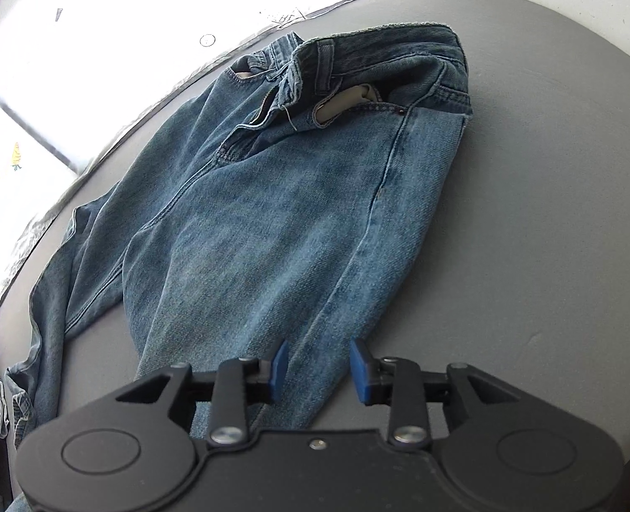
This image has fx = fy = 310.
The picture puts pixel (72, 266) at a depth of 13.9 in.
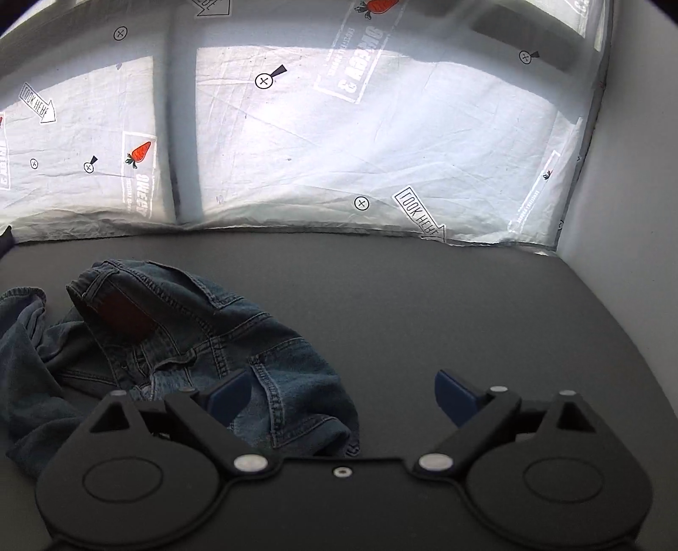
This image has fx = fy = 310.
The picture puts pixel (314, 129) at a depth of 19.3 in.
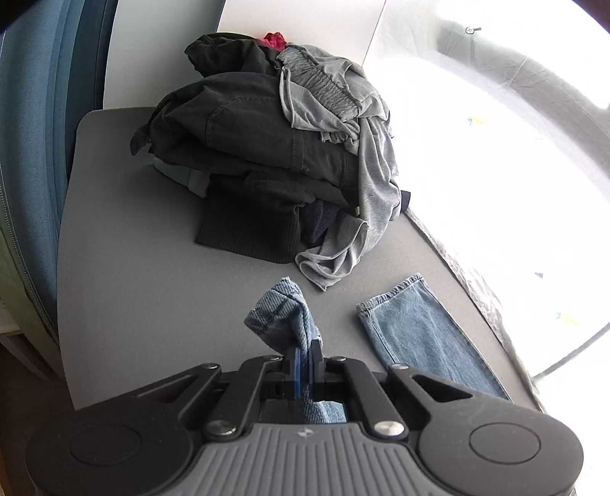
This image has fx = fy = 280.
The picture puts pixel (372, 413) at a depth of 2.6 in.
